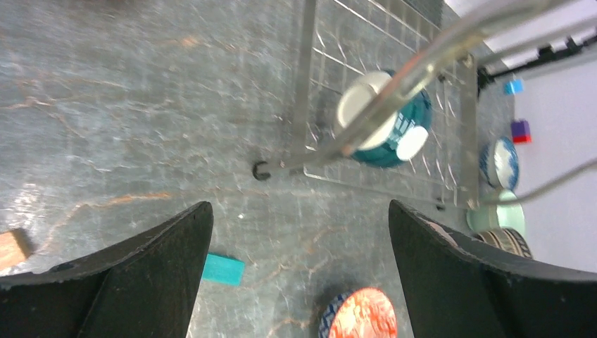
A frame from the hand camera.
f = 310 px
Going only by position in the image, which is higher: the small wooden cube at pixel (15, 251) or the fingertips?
The fingertips
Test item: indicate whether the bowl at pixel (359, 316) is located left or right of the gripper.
right
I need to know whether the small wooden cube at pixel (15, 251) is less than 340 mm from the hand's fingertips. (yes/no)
Yes
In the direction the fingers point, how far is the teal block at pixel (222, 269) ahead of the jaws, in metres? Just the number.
0.036
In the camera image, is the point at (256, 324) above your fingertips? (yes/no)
No
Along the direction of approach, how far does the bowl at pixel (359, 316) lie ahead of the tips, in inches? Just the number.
0.6
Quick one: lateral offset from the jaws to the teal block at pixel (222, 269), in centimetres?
left 7.8
